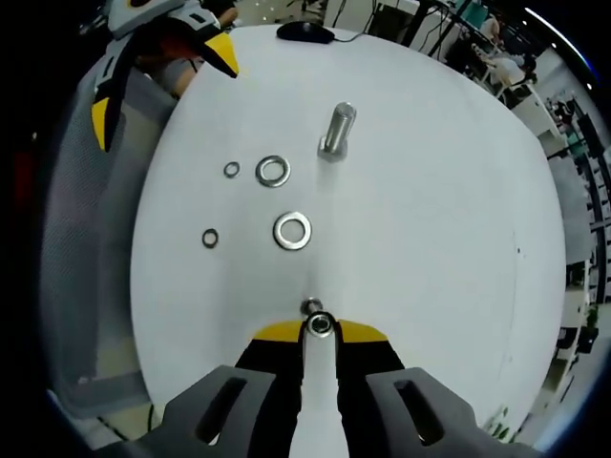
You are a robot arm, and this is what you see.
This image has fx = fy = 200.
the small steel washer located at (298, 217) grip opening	1.4 in
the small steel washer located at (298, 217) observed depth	7.5 in
